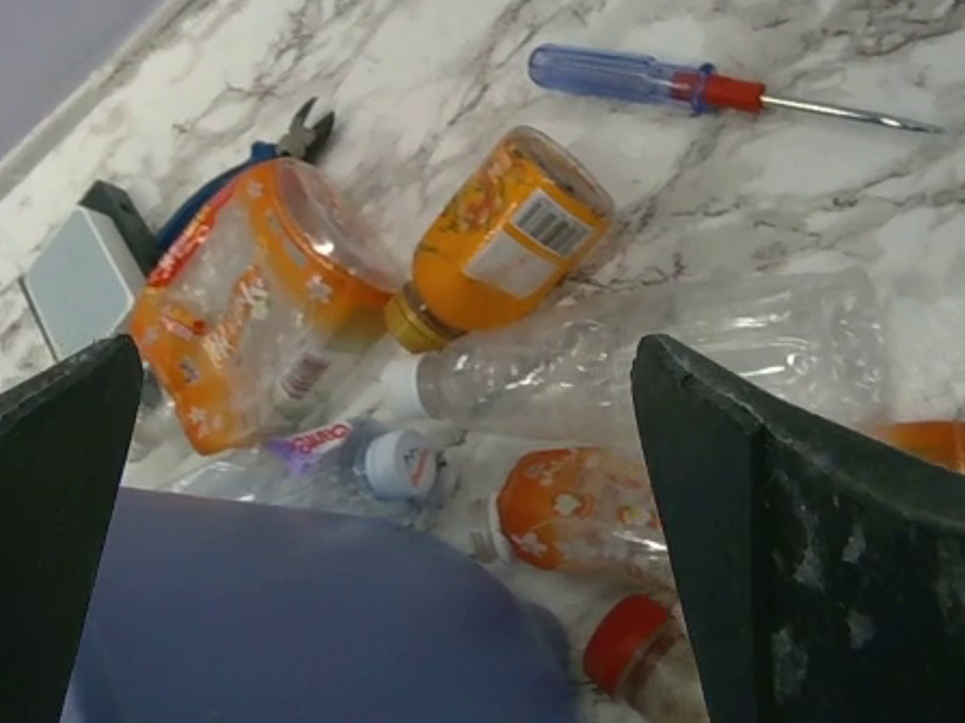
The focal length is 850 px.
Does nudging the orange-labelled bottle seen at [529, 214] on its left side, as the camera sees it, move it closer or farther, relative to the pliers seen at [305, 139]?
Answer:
farther
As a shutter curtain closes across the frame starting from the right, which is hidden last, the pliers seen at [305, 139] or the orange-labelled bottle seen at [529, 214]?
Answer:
the pliers
